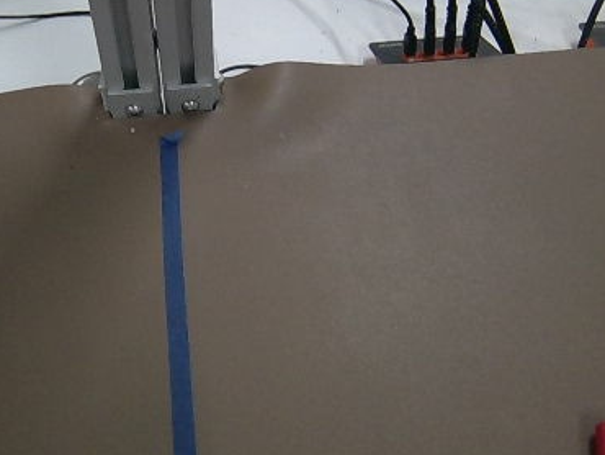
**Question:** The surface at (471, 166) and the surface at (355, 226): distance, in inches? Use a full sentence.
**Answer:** The direct distance between the surface at (471, 166) and the surface at (355, 226) works out to 3.2 inches.

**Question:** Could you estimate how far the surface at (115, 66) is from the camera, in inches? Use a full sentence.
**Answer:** The surface at (115, 66) appears at a camera distance of 15.9 inches.

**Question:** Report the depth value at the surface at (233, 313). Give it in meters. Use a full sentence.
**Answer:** The distance between the lens and the surface at (233, 313) is 0.379 meters.

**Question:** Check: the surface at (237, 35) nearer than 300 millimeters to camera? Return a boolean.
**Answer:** false

